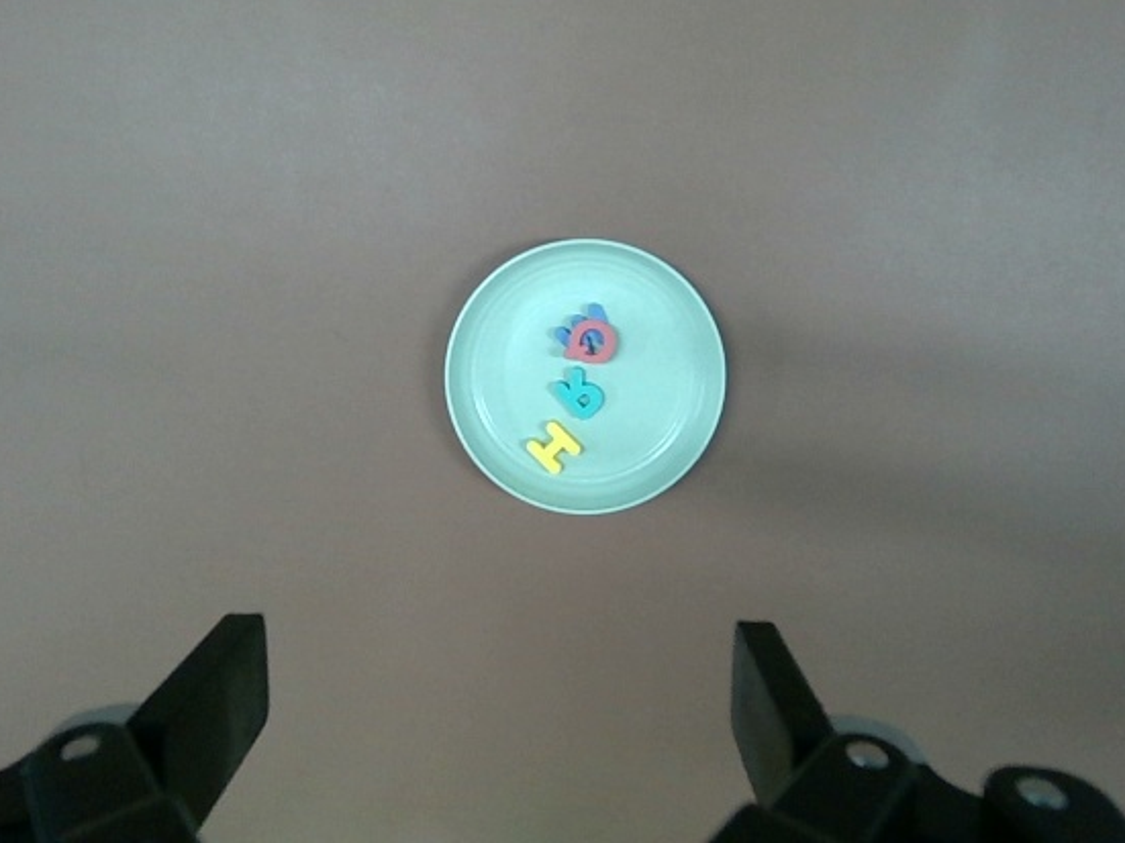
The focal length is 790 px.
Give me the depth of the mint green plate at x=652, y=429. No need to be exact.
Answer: Approximately 59 centimeters
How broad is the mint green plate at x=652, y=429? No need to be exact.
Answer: Approximately 20 centimeters
